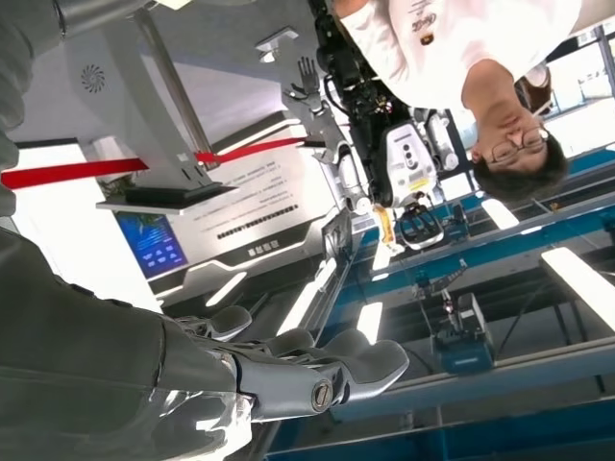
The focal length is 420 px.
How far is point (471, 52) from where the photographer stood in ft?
3.385

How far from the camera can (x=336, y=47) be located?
208.0cm

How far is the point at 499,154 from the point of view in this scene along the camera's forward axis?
1027mm

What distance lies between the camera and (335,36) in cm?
208.5

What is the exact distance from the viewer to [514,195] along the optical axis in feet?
3.476

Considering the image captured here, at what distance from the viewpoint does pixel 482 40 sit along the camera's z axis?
101.2 cm

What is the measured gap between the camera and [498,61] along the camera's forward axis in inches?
41.11

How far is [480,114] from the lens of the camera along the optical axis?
105.9 cm

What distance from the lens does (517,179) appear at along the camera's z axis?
40.95 inches
